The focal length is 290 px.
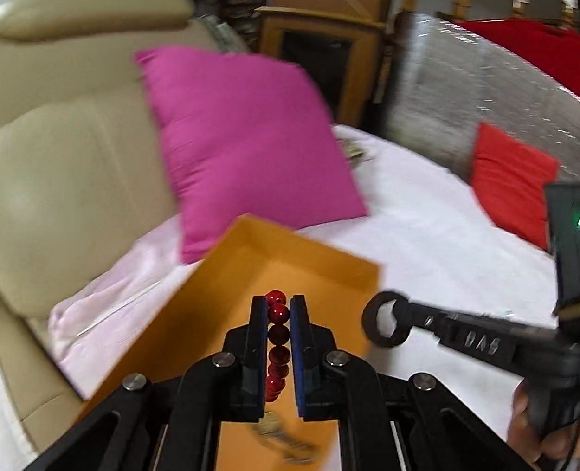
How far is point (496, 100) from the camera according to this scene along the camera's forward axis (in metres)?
0.786

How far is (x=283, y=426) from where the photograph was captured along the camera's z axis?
0.775 ft

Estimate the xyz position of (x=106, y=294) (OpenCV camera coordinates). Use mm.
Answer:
(-240, 79, 314)

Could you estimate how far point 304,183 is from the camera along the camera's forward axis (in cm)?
45.2

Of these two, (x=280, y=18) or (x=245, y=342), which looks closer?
(x=245, y=342)

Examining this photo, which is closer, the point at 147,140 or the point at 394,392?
the point at 394,392

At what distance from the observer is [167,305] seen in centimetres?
26.8

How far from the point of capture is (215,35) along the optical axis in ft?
2.203

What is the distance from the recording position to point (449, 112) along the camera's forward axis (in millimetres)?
917

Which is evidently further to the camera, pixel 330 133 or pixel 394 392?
pixel 330 133

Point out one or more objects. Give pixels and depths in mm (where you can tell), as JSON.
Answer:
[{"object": "orange tray", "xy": [312, 265], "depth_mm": 387}, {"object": "pink cushion", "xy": [247, 140], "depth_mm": 391}, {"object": "red cushion", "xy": [511, 182], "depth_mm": 778}, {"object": "cream leather headboard", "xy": [42, 172], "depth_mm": 267}, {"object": "red bead bracelet", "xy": [278, 335]}]

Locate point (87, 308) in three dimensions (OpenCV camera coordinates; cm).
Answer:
(-26.0, 9.6, 29.2)

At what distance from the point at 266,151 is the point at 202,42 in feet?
1.604

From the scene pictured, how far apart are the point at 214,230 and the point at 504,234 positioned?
786 millimetres

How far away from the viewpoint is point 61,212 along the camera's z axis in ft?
0.944

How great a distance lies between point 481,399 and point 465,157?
0.983 m

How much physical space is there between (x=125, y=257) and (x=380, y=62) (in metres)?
1.015

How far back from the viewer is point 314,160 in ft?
1.555
